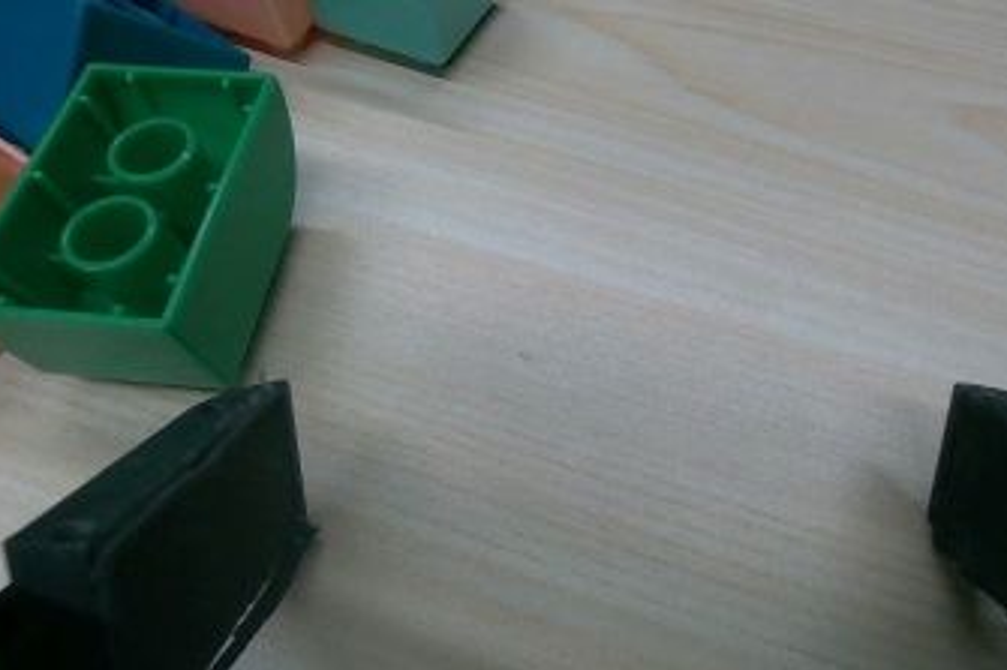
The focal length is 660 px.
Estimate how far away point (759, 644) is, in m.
0.09
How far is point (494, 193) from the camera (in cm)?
12.6
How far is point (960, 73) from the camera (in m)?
0.14
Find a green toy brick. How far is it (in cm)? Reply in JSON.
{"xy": [115, 280], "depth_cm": 9.3}
